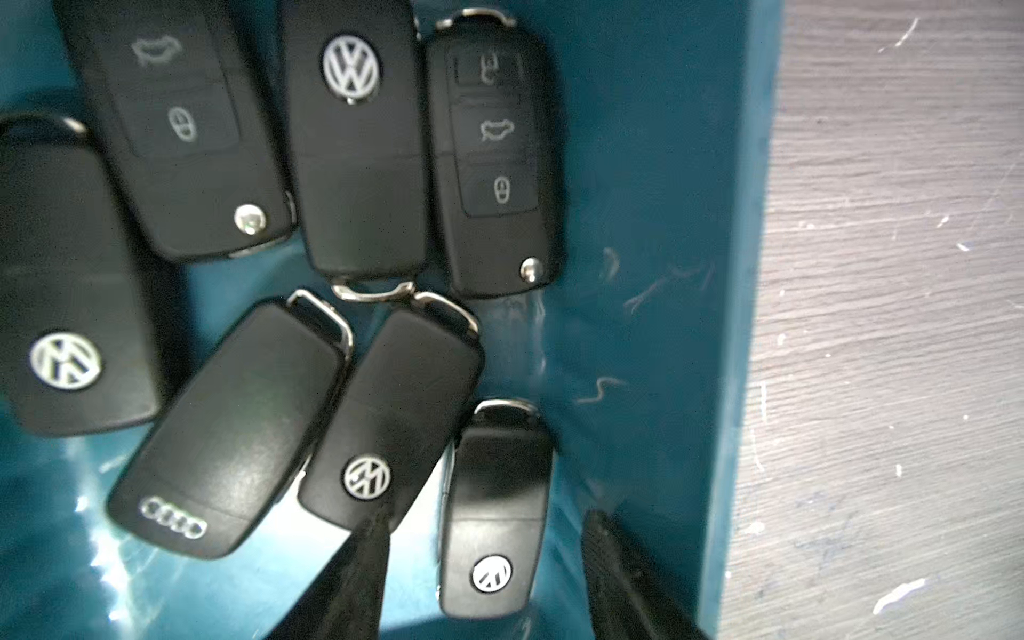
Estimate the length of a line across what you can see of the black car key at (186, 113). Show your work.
Real span ≈ 3.3 cm
Edges: (102, 144), (257, 87)
Span in pixels = √((257 - 102)² + (144 - 87)²) = 165 px
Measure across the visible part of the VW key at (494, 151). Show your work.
Real span ≈ 3.1 cm
Edges: (433, 155), (555, 148)
Span in pixels = √((555 - 433)² + (155 - 148)²) = 122 px
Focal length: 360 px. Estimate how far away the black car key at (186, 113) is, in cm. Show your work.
Distance = focal length · real span / span in pixels = 360 · 3.3 / 165 = 7.2 cm
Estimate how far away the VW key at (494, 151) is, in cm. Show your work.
Distance = focal length · real span / span in pixels = 360 · 3.1 / 122 = 9.1 cm
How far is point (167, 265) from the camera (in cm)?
8.9
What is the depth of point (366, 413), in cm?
9.4
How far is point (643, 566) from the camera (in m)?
0.071
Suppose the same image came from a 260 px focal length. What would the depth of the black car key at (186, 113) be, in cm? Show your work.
Distance = focal length · real span / span in pixels = 260 · 3.3 / 165 = 5.2 cm
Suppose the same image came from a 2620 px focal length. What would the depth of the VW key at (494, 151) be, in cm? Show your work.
Distance = focal length · real span / span in pixels = 2620 · 3.1 / 122 = 66.6 cm
